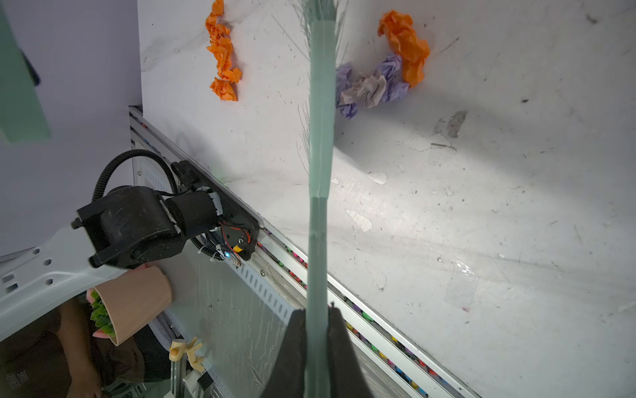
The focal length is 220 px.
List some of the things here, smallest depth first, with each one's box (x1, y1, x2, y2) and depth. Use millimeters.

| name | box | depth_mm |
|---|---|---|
| orange crumpled paper | [378, 10, 430, 88] | 158 |
| purple crumpled paper | [376, 53, 409, 103] | 161 |
| orange crumpled paper | [205, 0, 242, 101] | 265 |
| pink flower pot | [94, 266, 172, 346] | 495 |

